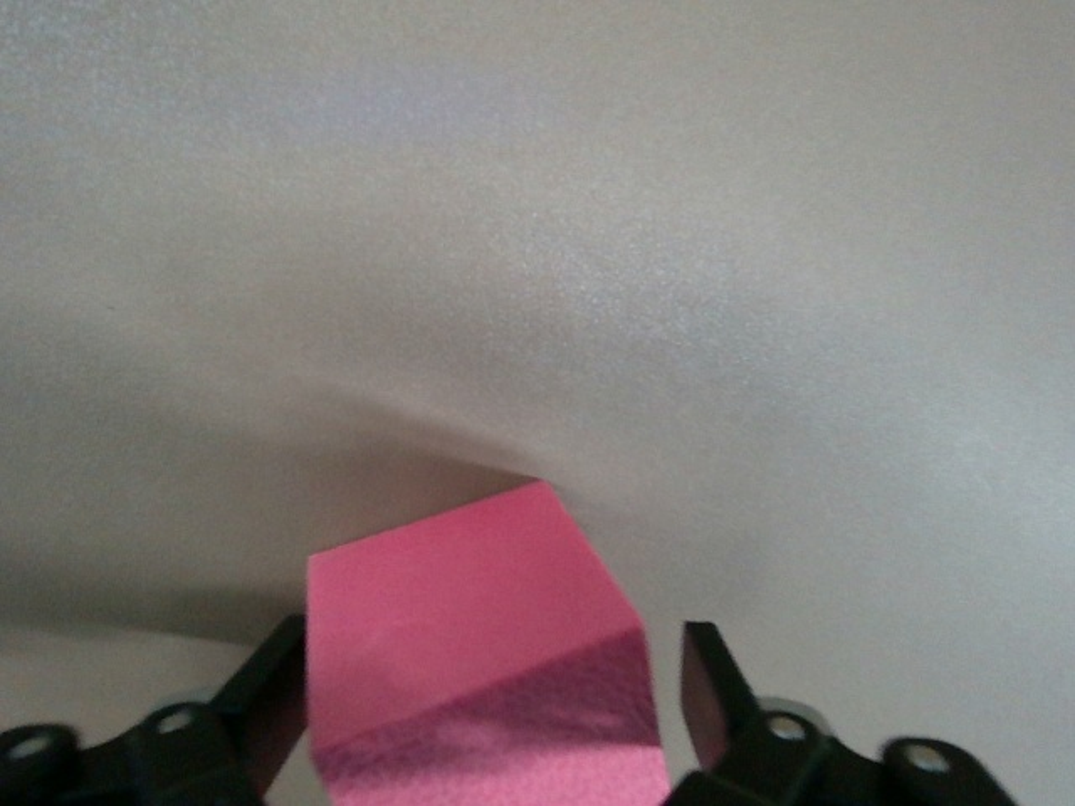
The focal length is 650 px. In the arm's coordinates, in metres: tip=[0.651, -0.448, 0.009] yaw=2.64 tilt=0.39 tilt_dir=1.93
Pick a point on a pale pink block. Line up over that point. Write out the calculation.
Pale pink block: at (479, 667)
Spot straight below the gripper: (489, 623)
Gap right in the image ≈ -0.014 m
Gap up in the image ≈ 0.033 m, ignoring height (the point only appears below the landing spot because of the viewpoint)
Image right, in the arm's axes = (cos(yaw), sin(yaw)) = (cos(2.64), sin(2.64)) = (-0.877, 0.481)
Image up, in the arm's axes = (-sin(yaw), cos(yaw)) = (-0.481, -0.877)
Move = gap right * image right + gap up * image up = -0.014 * (-0.877, 0.481) + 0.033 * (-0.481, -0.877) = (-0.004, -0.036) m
Goal = tip + move = (0.651, -0.448) + (-0.004, -0.036) = (0.647, -0.484) m
Distance to move = sqrt((-0.004)^2 + (-0.036)^2) = 0.036 m
Lined up to begin with (within 0.02 m)? 0.036 >= 0.02, so no
